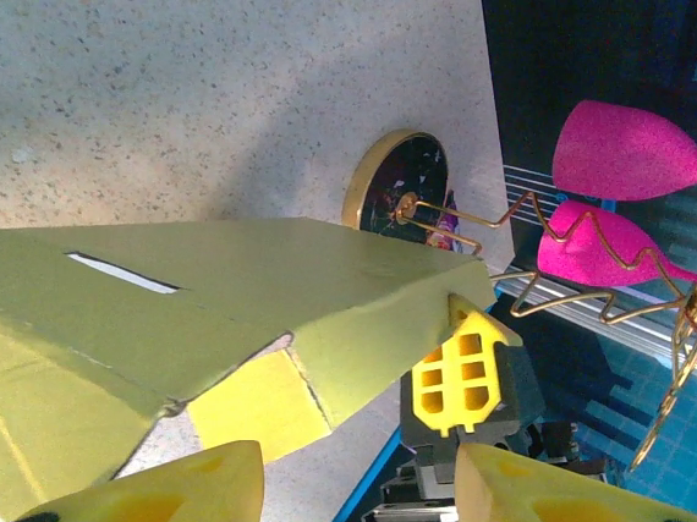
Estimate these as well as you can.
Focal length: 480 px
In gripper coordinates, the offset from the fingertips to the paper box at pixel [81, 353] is 3 in to the left, 0 in up and 1 in forward.
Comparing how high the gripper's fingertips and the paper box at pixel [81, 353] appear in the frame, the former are lower.
